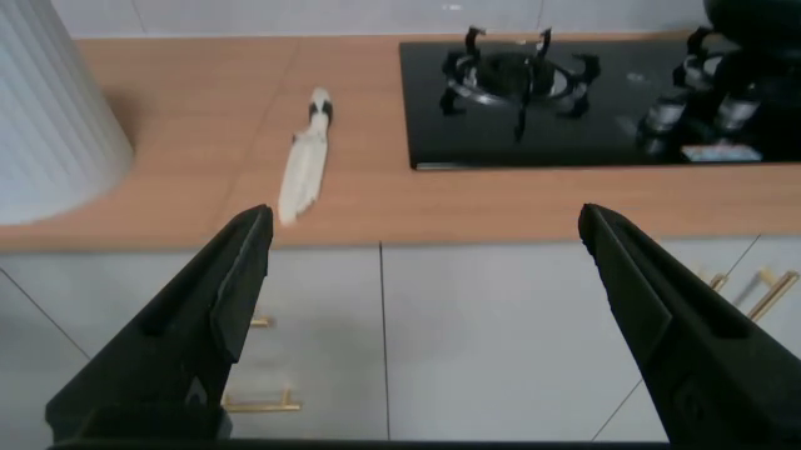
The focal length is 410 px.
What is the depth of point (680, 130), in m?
0.533
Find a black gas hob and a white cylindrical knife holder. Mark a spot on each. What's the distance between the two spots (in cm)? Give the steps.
Black gas hob: at (565, 86), depth ≈ 59.9 cm
White cylindrical knife holder: at (46, 115), depth ≈ 35.2 cm
Difference in the image plane ≈ 56.1 cm
Depth difference = 59.9 - 35.2 = 24.7 cm
Total distance = √(difference in the image plane² + depth difference²) = √(56.1² + 24.7²) = 61.3 cm
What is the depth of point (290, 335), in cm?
53.3
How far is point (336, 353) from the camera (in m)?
0.574
